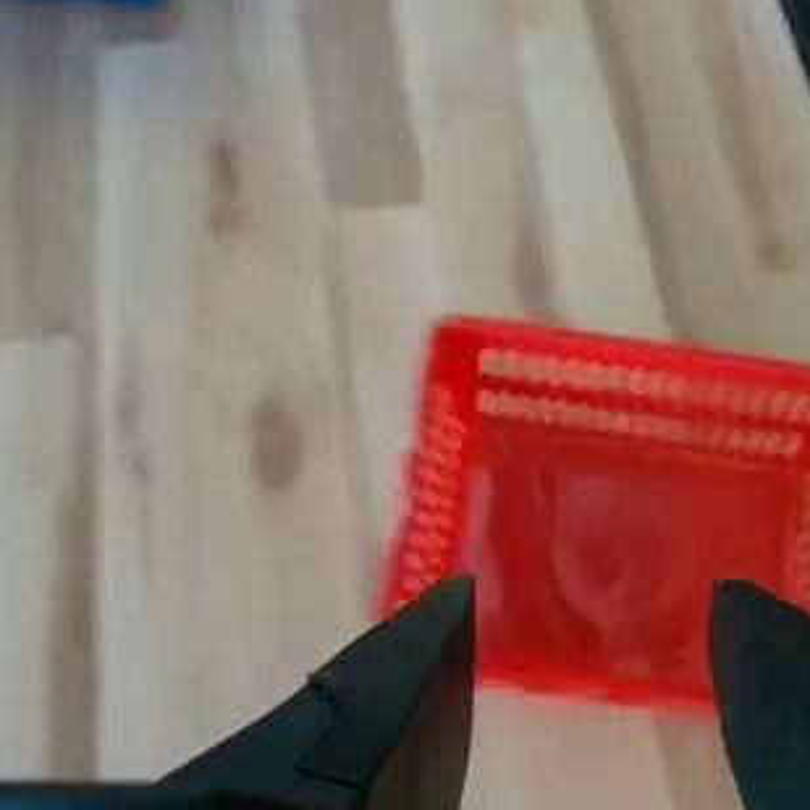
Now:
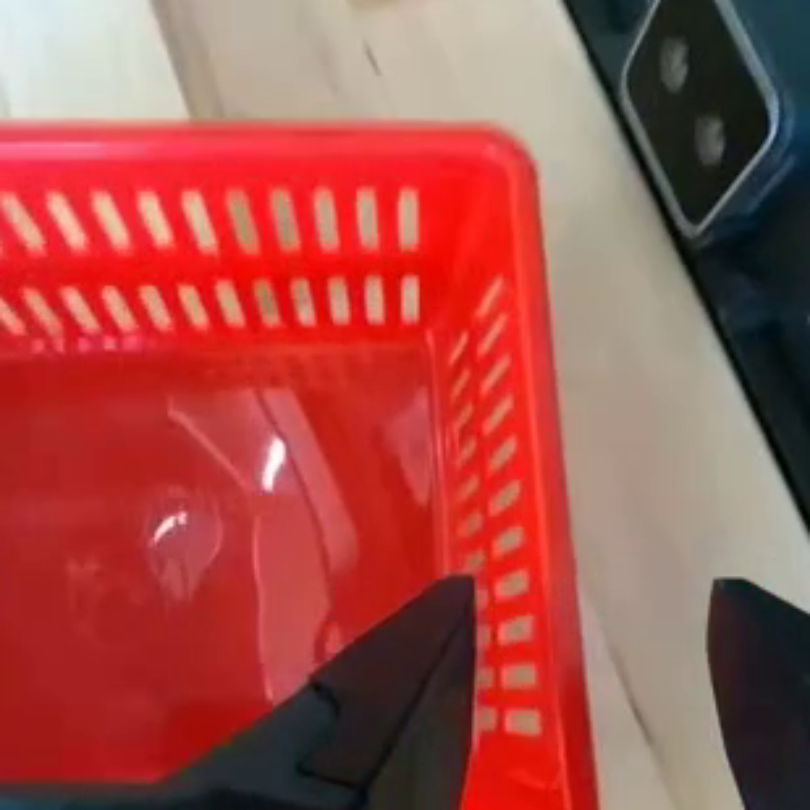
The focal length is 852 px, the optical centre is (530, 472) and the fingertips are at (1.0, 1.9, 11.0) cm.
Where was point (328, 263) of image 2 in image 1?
[764, 425]
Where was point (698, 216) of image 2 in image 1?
out of view
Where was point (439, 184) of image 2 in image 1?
out of view
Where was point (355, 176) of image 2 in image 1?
[794, 387]
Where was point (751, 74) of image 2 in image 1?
out of view
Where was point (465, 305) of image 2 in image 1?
out of view
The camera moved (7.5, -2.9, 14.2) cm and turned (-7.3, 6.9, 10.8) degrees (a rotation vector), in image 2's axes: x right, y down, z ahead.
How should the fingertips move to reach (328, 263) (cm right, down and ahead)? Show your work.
Match in image 1: (764, 425)
Lens distortion: small
With the camera's turn undone = (764, 425) rotated by (7.3, -6.9, -10.8) degrees = (637, 284)
Shift in x = 637 − 328 = 309 px
Pixels from centre = 637 − 530 = 107 px
Depth = (focal length × move right − pixels from centre × move ahead) ÷ shift = (852 × 7.5 − 107 × 14.2) ÷ 309 = (6390 − 1519.4) ÷ 309 = 4870.6 ÷ 309 = 15.8 cm
Right of the camera = (x − centre x) × depth ÷ focal length = (328 − 530) × 15.8 ÷ 852 = -3.7 cm
Down from the camera = (y − centre y) × depth ÷ focal length = (263 − 472) × 15.8 ÷ 852 = -3.9 cm
From the fingertips = (right, down, depth) − fingertips = (-3.7, -3.9, 15.8) − (1.0, 1.9, 11.0) = (-4.7, -5.8, 4.8) cm
Would closing now pinch that exact spot? no
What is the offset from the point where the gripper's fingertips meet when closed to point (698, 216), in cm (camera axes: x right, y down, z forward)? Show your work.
Match in image 1: out of view, so can't triangulate
Depth ≈ 18.6 cm
Right of the camera = (x − centre x) × depth ÷ focal length = (698 − 530) × 18.6 ÷ 852 = 3.7 cm
Down from the camera = (y − centre y) × depth ÷ focal length = (216 − 472) × 18.6 ÷ 852 = -5.6 cm
From the fingertips = (right, down, depth) − fingertips = (3.7, -5.6, 18.6) − (1.0, 1.9, 11.0) = (2.7, -7.5, 7.6) cm
Would closing now pinch that exact spot? no
